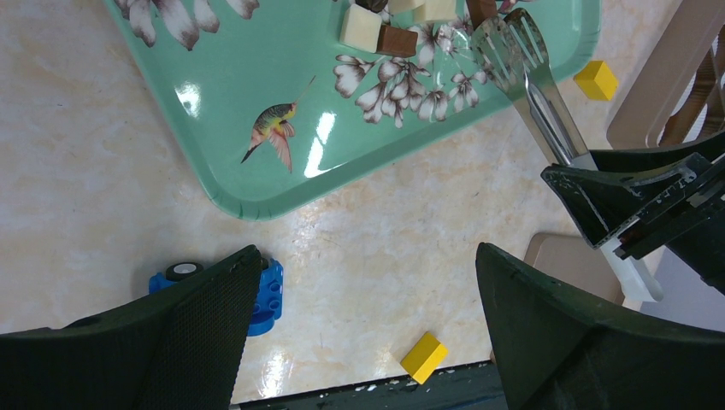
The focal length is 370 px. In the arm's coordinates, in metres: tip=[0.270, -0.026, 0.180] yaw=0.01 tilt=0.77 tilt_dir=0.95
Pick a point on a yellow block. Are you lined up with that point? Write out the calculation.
Yellow block: pixel (421, 360)
Spot straight below the gripper: (263, 181)
Gap right in the image ≈ 0.164 m
Gap up in the image ≈ -0.224 m
Image right, in the arm's axes = (cos(yaw), sin(yaw)) = (cos(0.01), sin(0.01)) = (1.000, 0.010)
Image up, in the arm's axes = (-sin(yaw), cos(yaw)) = (-0.010, 1.000)
Move = gap right · image right + gap up · image up = 0.164 · (1.000, 0.010) + (-0.224) · (-0.010, 1.000) = (0.166, -0.222) m
New position = tip + move = (0.270, -0.026) + (0.166, -0.222) = (0.436, -0.248) m
Distance to move = √(0.166² + (-0.222)²) = 0.277 m
Lined up (within 0.02 m)? 0.277 ≥ 0.02, so no
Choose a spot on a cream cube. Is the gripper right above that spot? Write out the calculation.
Cream cube: pixel (363, 21)
Spot straight below the gripper: (263, 181)
Gap right in the image ≈ 0.074 m
Gap up in the image ≈ 0.116 m
Image right, in the arm's axes = (cos(yaw), sin(yaw)) = (cos(0.01), sin(0.01)) = (1.000, 0.010)
Image up, in the arm's axes = (-sin(yaw), cos(yaw)) = (-0.010, 1.000)
Move = gap right · image right + gap up · image up = 0.074 · (1.000, 0.010) + 0.116 · (-0.010, 1.000) = (0.073, 0.117) m
New position = tip + move = (0.270, -0.026) + (0.073, 0.117) = (0.343, 0.091) m
Distance to move = √(0.073² + 0.117²) = 0.138 m
Lined up (within 0.02 m)? 0.138 ≥ 0.02, so no
